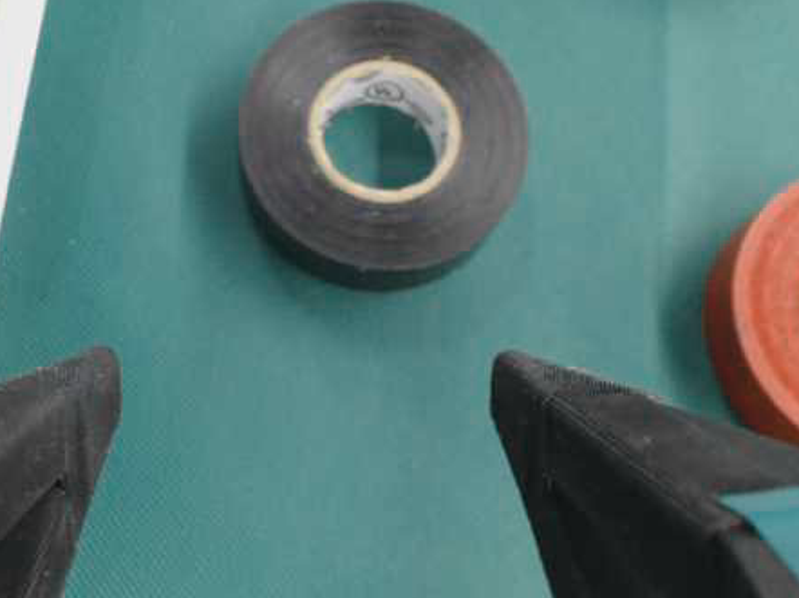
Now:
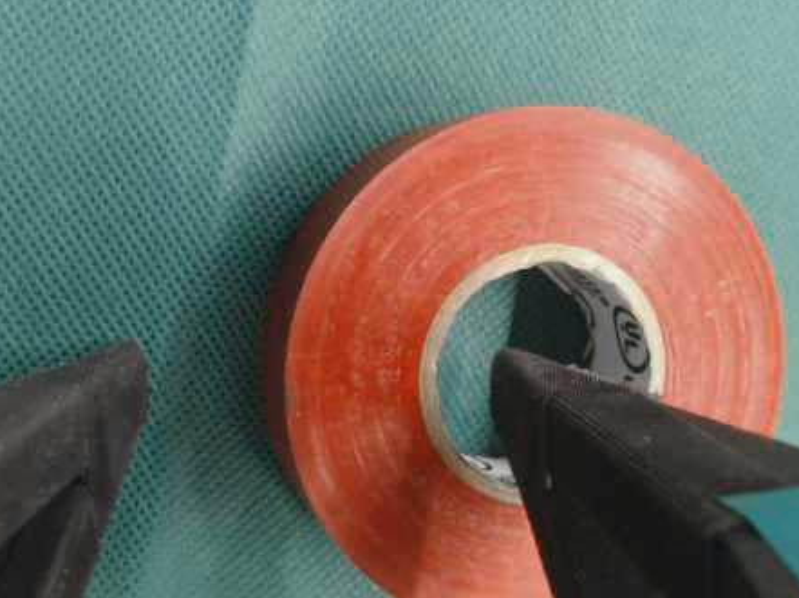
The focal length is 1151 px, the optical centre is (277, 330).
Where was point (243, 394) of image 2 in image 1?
[702, 360]
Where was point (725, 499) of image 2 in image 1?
on the gripper
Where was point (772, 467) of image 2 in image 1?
on the gripper
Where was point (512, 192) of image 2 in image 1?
out of view
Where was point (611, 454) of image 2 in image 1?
on the gripper
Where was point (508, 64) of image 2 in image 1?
out of view
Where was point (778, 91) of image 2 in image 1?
out of view
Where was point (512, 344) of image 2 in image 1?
out of view
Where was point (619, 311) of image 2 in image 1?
out of view
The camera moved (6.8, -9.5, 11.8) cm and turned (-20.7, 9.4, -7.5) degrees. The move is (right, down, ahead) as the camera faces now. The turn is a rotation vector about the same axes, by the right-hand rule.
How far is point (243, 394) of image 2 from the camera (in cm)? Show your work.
Same point in image 1: (702, 360)
Lens distortion: small
With the camera's turn undone = (702, 360) rotated by (20.7, -9.4, 7.5) degrees = (532, -17)
Parallax in y = -17 - 394 = -411 px
Pixels from centre = -17 - 330 = -347 px
Depth = (focal length * move down - pixels from centre * move ahead) / parallax = (1151 * (-9.5) - (-347) * 11.8) / (-411) = (-10934.5 - (-4094.6)) / (-411) = -6839.9 / (-411) = 16.6 cm
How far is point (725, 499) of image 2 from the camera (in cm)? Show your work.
Same point in image 1: it moves with the camera, so can't triangulate
Estimated depth: about 9.7 cm
